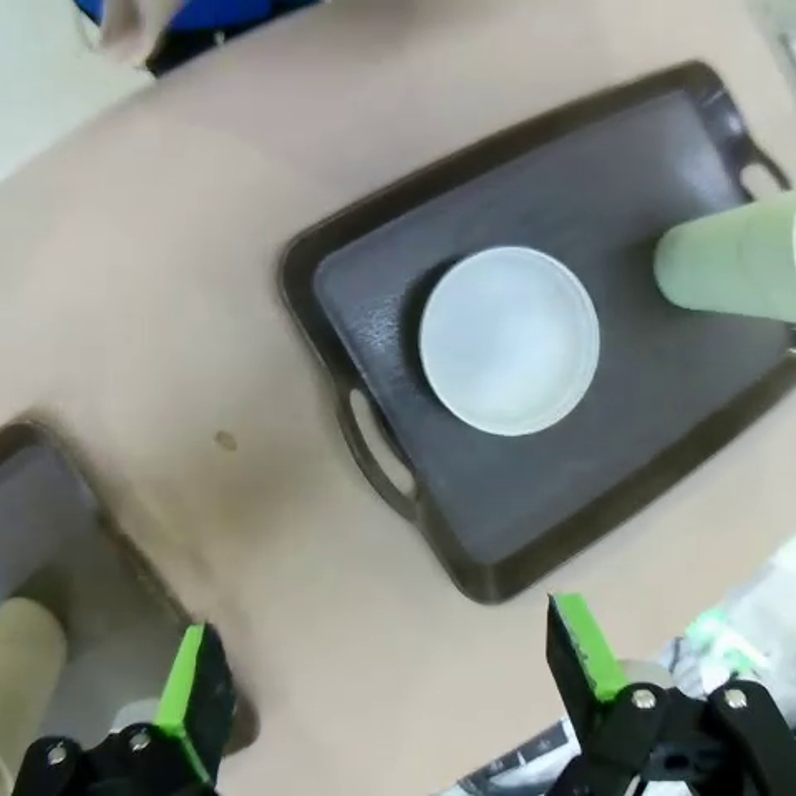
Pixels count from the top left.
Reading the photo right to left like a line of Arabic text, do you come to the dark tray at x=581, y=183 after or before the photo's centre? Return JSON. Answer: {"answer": "before"}
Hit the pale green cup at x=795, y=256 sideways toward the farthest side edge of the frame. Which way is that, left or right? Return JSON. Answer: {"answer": "left"}
